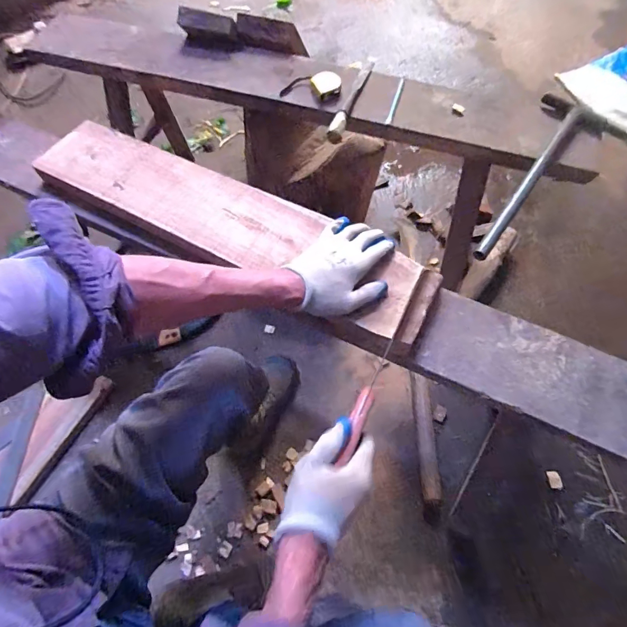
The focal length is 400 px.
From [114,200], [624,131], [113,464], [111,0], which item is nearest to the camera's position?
[113,464]

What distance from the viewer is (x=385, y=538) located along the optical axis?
87.3 centimetres

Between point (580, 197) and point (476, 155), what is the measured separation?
0.86 m

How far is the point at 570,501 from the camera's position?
2.847 ft

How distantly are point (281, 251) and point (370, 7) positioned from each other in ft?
5.96

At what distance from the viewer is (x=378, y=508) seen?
35.75 inches

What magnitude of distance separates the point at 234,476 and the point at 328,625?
467 mm

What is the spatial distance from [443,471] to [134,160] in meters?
0.88

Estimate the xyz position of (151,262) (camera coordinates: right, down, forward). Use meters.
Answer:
(-0.160, -0.050, 0.397)

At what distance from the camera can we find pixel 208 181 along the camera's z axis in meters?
0.66

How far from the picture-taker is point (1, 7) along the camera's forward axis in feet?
5.42

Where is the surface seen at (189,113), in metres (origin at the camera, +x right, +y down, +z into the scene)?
(-0.457, -0.736, 1.488)

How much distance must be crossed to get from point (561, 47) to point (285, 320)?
1.79 meters

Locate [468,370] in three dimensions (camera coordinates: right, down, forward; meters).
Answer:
(0.204, 0.076, 0.533)

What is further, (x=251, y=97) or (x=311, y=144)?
(x=311, y=144)

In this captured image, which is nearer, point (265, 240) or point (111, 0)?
point (265, 240)

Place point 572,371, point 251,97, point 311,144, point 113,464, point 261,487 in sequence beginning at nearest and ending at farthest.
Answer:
point 113,464 → point 572,371 → point 251,97 → point 261,487 → point 311,144

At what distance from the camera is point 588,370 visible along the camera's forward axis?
532 millimetres

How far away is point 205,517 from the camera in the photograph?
872 millimetres

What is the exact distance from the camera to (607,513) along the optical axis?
853 millimetres

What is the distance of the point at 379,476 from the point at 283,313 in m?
0.47

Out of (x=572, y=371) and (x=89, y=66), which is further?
(x=89, y=66)

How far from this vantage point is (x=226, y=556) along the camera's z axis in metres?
0.82
